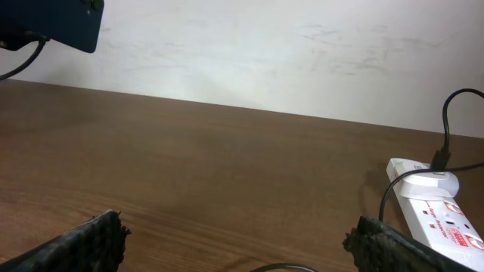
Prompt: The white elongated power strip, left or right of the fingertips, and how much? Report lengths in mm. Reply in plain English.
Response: Measured sideways from the fingers, the position of the white elongated power strip is 231 millimetres to the right.

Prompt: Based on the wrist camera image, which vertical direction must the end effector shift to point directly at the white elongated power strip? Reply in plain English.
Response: The gripper, to aim squarely at the white elongated power strip, must move in the image down.

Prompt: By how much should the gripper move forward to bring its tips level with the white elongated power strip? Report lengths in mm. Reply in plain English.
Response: The forward distance from the fingertips along the approach axis to the white elongated power strip is 140 millimetres.

